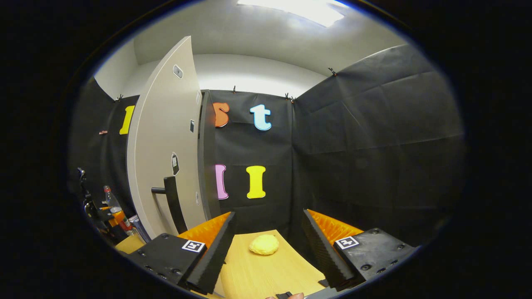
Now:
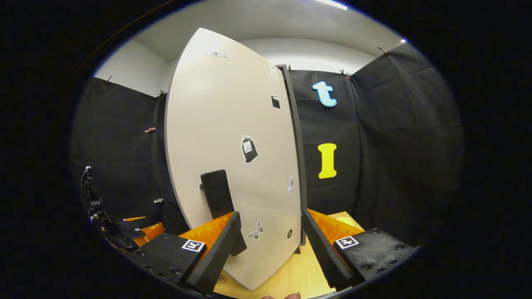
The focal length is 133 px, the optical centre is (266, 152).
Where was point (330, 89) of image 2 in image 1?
[267, 112]
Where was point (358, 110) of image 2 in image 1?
[293, 134]
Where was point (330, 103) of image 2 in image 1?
[264, 126]
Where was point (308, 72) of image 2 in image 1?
[250, 95]
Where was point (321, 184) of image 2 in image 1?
[251, 203]
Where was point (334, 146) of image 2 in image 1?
[263, 168]
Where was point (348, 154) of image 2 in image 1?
[278, 177]
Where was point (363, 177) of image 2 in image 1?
[295, 198]
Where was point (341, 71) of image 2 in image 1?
[286, 95]
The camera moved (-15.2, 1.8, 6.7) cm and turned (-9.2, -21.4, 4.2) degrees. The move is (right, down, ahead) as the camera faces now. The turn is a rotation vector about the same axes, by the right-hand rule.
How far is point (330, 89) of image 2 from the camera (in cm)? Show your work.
Same point in image 1: (267, 112)
Lens distortion: too large to triangulate
Estimated depth ≈ 89.6 cm
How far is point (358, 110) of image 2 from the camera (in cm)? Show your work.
Same point in image 1: (293, 134)
Lens distortion: too large to triangulate
Estimated depth ≈ 87.3 cm
